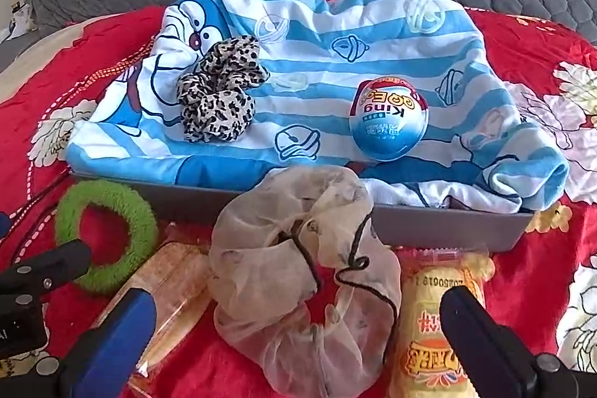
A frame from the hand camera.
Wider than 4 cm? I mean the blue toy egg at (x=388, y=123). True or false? True.
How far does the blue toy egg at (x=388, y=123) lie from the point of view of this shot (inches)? Approximately 8.1 in.
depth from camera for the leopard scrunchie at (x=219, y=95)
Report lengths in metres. Approximately 0.249 m.
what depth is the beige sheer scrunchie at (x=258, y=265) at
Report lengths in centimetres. Approximately 13.6 cm.
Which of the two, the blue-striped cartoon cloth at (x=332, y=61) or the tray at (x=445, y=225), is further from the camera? The blue-striped cartoon cloth.
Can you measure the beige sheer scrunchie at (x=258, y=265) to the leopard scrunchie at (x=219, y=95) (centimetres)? Approximately 15.8 cm.
